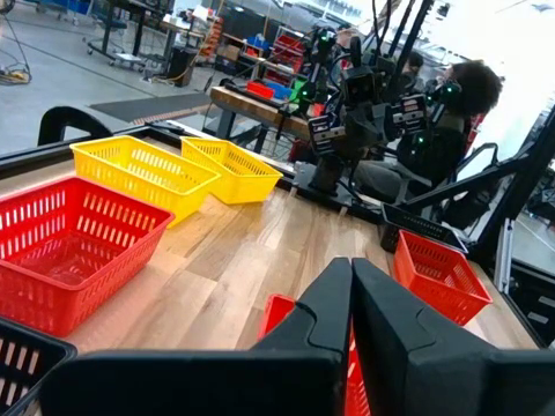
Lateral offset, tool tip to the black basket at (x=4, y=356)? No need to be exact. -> 8 inches left.
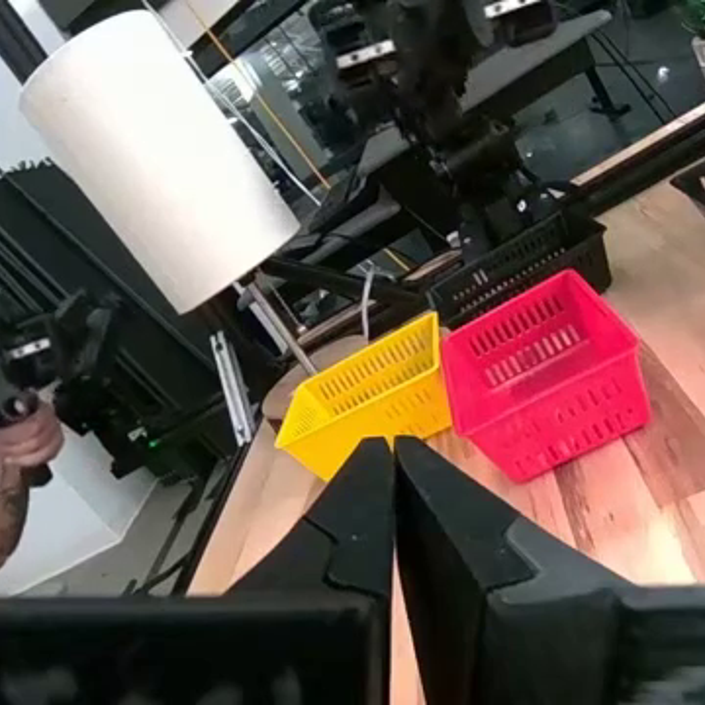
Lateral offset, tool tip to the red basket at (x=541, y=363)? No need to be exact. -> 6 inches right.
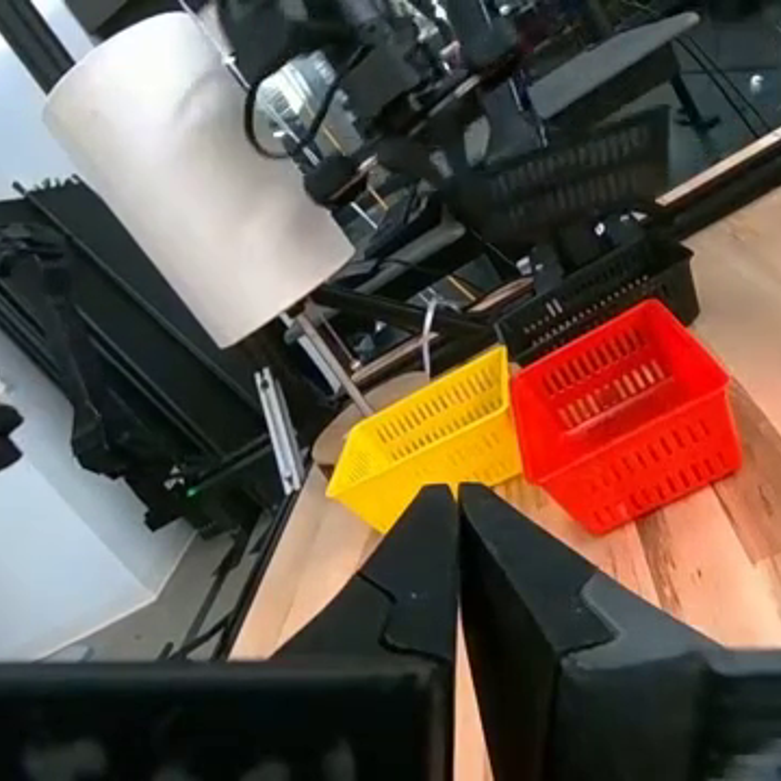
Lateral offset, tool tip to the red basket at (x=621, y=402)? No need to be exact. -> 6 inches right.
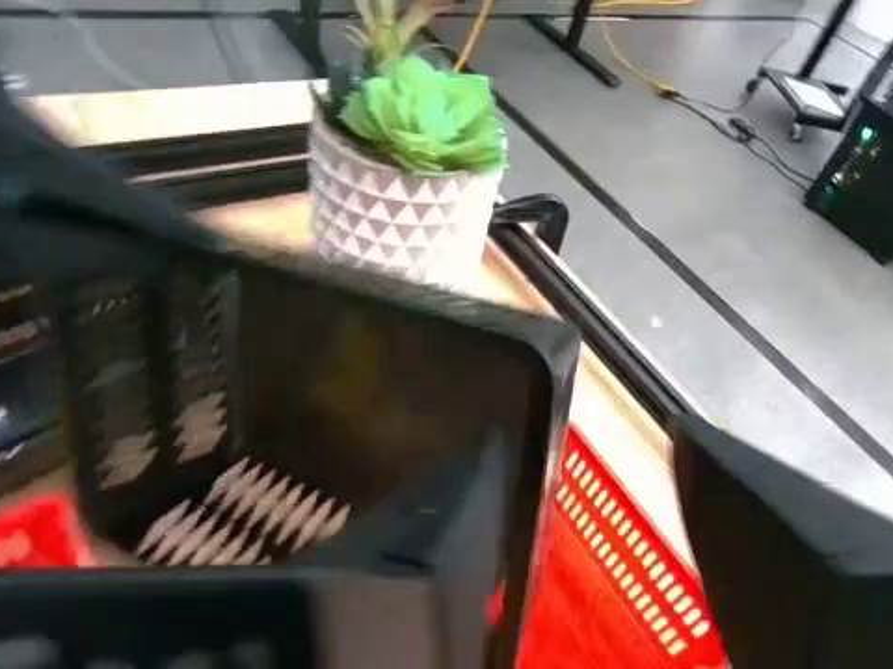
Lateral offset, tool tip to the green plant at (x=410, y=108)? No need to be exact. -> 3 inches left.
